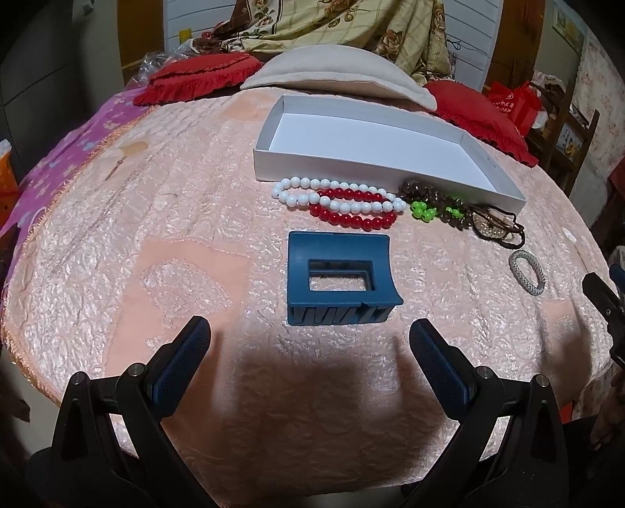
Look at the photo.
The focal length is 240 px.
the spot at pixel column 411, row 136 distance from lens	334 millimetres
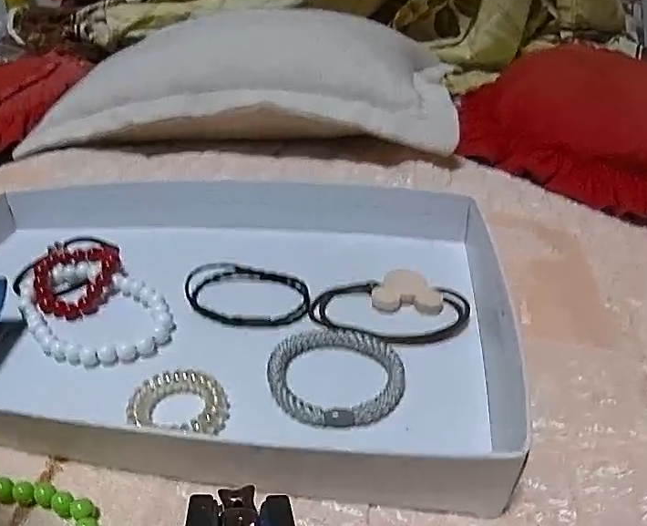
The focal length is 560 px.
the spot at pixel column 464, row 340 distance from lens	269 millimetres
